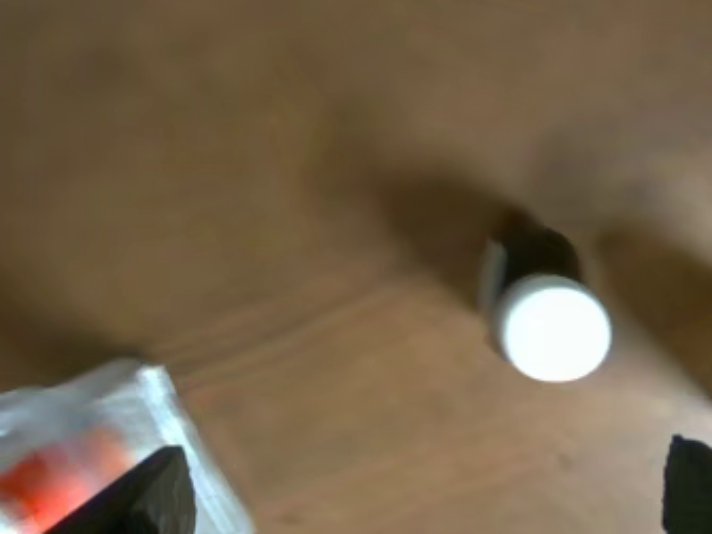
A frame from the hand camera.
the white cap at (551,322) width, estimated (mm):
34
